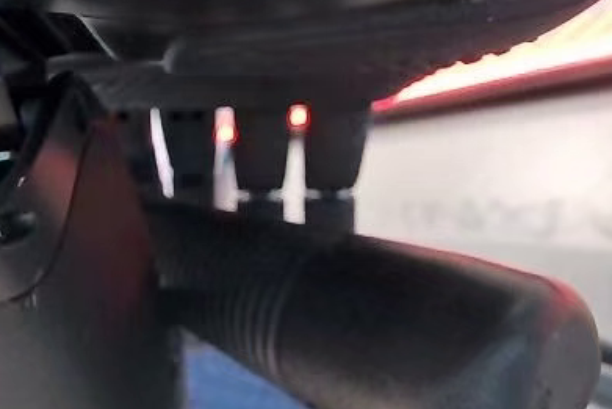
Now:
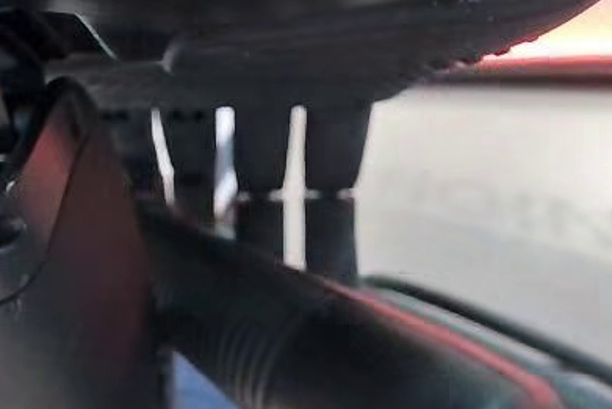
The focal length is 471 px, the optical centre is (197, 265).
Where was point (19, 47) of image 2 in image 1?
on the gripper
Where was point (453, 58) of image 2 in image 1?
on the gripper
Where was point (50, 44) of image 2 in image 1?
on the gripper
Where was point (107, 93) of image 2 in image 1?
on the gripper
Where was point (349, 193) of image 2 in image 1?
on the gripper
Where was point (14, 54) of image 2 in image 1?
on the gripper
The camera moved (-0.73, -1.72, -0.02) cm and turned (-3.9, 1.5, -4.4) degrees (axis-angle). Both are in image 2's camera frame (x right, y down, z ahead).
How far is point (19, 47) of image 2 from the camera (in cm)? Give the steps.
Same point in image 1: it moves with the camera, so can't triangulate
Estimated depth ≈ 6.4 cm
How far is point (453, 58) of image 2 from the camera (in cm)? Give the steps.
Same point in image 1: it moves with the camera, so can't triangulate
Estimated depth ≈ 7.3 cm
